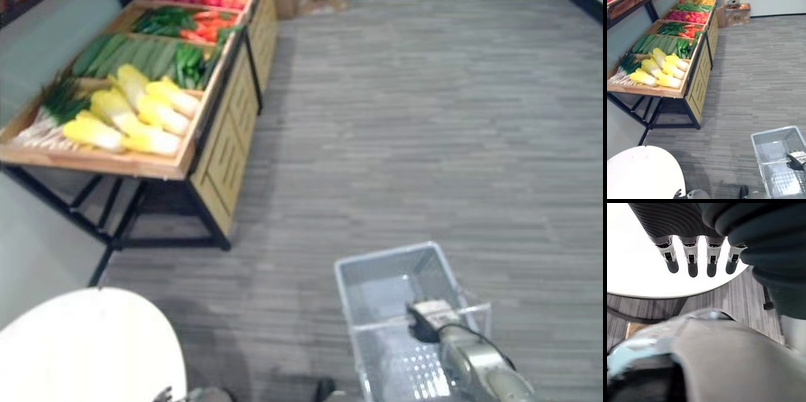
Relative to the camera, the surface at (621, 337) sits at a depth of 0.524 m.
Of the surface at (783, 296) and the surface at (776, 331), the camera is closer to the surface at (783, 296).
The z-distance from the camera to the surface at (785, 308) is 0.100 m.
